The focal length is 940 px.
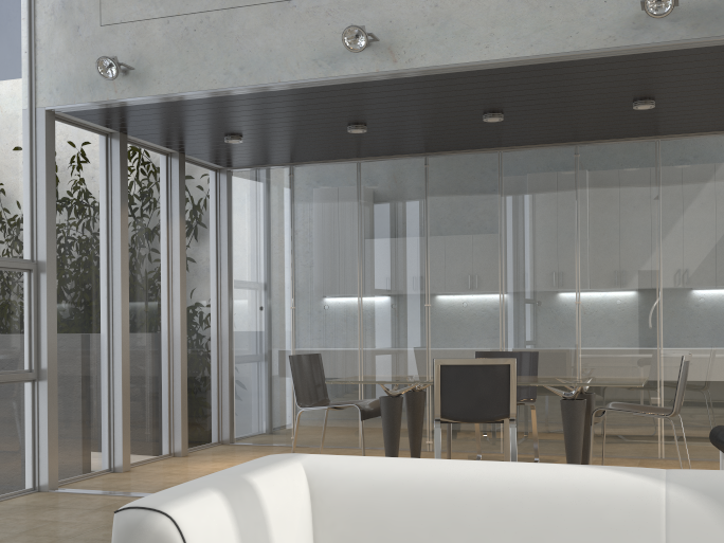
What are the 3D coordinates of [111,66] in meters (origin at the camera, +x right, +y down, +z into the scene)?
(-1.65, -1.35, 6.26)

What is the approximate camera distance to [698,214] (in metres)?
7.80

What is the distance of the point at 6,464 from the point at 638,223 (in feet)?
17.4

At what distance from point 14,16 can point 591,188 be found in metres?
4.72

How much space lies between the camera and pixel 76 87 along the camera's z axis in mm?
6573

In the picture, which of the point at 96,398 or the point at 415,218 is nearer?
the point at 96,398

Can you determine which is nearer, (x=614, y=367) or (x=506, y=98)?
(x=506, y=98)

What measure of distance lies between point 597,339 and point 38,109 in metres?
4.80

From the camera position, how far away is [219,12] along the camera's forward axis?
623 centimetres

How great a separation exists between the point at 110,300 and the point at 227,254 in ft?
6.23

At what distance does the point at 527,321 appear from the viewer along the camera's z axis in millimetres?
8213

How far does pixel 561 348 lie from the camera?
8.08 metres

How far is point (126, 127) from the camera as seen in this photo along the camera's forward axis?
24.0 ft

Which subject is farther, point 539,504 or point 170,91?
point 170,91

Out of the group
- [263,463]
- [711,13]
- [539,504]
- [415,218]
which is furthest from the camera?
[415,218]

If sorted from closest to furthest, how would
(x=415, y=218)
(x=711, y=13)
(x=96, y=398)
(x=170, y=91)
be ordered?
(x=711, y=13) → (x=170, y=91) → (x=96, y=398) → (x=415, y=218)

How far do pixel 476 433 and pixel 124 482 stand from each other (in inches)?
112

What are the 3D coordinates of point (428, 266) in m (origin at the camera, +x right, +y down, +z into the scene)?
(0.60, -0.05, 8.50)

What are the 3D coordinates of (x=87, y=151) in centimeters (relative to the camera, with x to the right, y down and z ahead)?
(-212, -92, 729)

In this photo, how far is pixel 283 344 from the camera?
29.3ft

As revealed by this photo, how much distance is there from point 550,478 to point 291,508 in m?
0.77

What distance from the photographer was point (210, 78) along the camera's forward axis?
6.23m

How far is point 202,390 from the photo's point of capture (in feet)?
29.0
